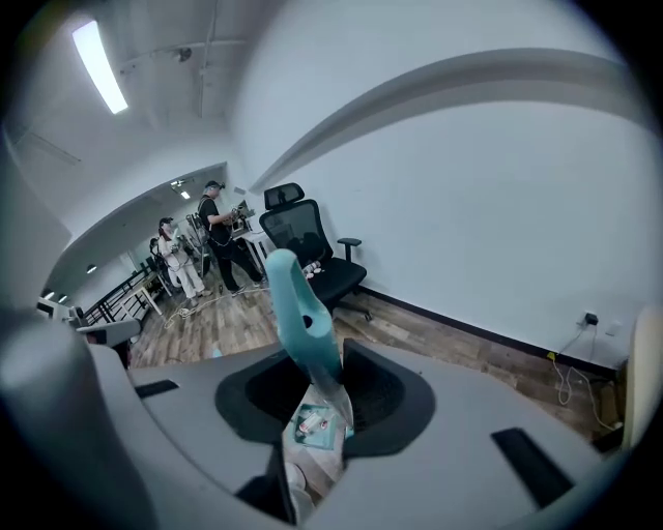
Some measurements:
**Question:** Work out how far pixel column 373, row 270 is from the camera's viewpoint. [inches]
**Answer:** about 53.4 in

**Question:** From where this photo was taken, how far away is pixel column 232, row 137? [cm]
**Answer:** about 202.0 cm

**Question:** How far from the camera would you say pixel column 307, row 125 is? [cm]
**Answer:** about 89.3 cm

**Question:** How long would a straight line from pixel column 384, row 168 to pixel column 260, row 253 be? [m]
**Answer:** about 1.805 m

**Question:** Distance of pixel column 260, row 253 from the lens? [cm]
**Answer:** about 202.8 cm

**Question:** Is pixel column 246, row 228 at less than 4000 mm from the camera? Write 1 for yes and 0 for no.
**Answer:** 1

